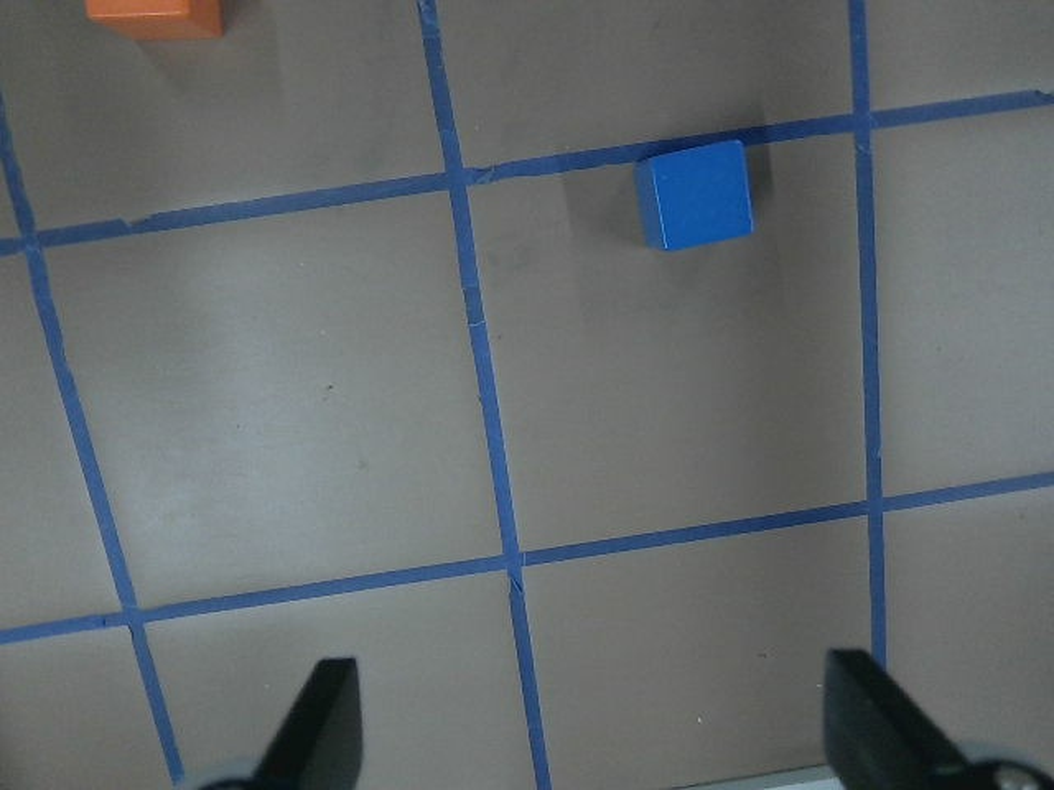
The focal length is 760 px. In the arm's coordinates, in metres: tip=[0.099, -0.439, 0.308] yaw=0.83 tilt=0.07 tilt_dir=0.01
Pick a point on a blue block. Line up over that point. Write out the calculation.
Blue block: pixel (694, 193)
Spot straight below the gripper: (528, 410)
Error right in the image ≈ 0.089 m
Error up in the image ≈ 0.123 m
Image right, in the arm's axes = (cos(yaw), sin(yaw)) = (cos(0.83), sin(0.83)) = (0.675, 0.738)
Image up, in the arm's axes = (-sin(yaw), cos(yaw)) = (-0.738, 0.675)
Move = error right * image right + error up * image up = 0.089 * (0.675, 0.738) + 0.123 * (-0.738, 0.675) = (-0.031, 0.149) m
Goal = tip + move = (0.099, -0.439) + (-0.031, 0.149) = (0.068, -0.290) m
Length of the move = sqrt((-0.031)^2 + 0.149^2) = 0.152 m
Lined up already (within 0.02 m)? 0.152 >= 0.02, so no
